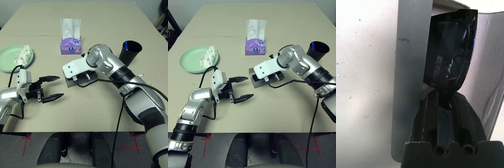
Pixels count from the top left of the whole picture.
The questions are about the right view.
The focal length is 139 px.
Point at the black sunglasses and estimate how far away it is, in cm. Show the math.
Position in the image: (451, 52)
Endpoints: (445, 90), (455, 11)
Size in pixels = √((455 - 445)² + (90 - 11)²) = 80 px
True size ≈ 6.3 cm
Distance = focal length × true size / size in pixels = 139 × 6.3 / 80 = 10.9 cm
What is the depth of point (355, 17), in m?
0.100
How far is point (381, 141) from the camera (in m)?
0.146
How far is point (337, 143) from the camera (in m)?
0.129
